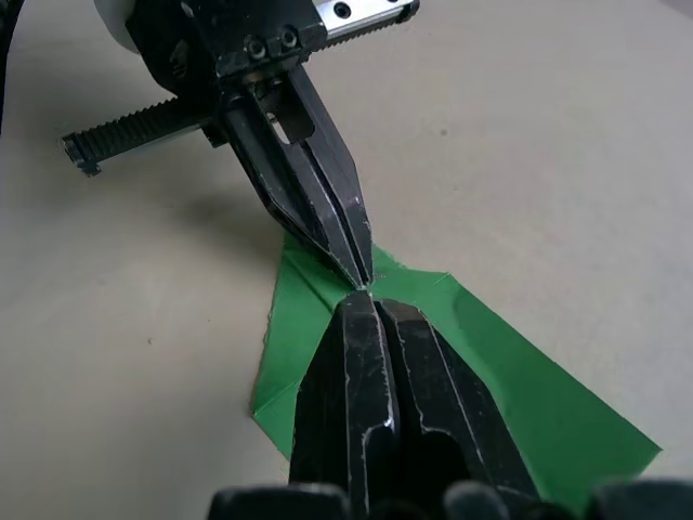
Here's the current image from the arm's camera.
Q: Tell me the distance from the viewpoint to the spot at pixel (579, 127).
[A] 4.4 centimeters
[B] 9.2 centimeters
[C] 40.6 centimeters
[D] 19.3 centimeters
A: [D]
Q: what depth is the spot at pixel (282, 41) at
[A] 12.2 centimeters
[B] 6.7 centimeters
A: [A]
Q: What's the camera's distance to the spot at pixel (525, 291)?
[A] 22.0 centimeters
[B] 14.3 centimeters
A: [B]
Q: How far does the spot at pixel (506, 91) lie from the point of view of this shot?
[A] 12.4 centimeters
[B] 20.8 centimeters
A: [B]
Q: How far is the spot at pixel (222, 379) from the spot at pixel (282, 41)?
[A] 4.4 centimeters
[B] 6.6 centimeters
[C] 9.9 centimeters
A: [C]
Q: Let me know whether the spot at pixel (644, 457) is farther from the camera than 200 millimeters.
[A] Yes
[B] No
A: [B]
